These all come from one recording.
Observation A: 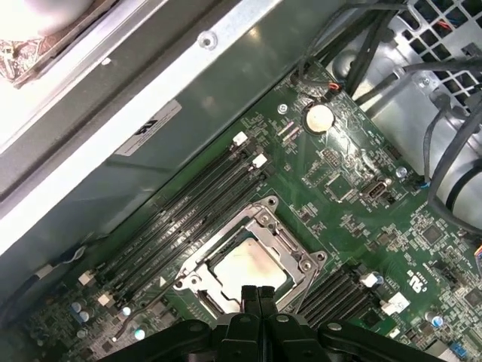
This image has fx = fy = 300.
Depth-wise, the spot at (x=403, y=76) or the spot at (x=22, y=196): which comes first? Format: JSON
{"result": "spot at (x=22, y=196)"}
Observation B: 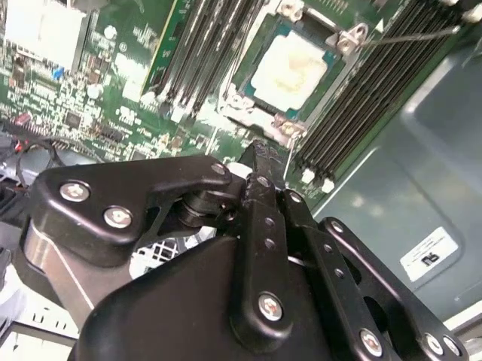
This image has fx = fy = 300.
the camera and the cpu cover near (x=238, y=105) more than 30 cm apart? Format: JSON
{"result": false}
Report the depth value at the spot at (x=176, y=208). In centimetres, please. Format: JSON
{"result_cm": 11.0}
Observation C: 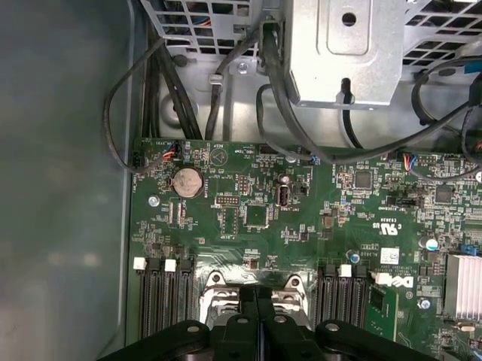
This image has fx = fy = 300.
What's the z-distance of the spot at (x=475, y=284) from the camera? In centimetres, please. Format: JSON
{"result_cm": 20.0}
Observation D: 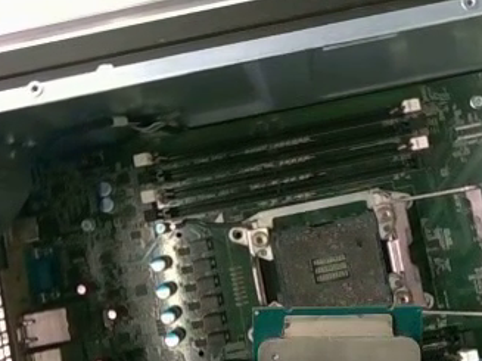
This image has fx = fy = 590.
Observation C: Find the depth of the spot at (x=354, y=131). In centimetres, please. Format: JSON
{"result_cm": 22.0}
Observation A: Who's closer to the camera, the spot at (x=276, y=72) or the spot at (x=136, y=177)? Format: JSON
{"result": "spot at (x=136, y=177)"}
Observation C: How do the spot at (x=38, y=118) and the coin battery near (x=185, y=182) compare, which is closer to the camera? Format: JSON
{"result": "spot at (x=38, y=118)"}
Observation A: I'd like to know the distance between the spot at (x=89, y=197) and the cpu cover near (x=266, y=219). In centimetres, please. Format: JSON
{"result_cm": 12.5}
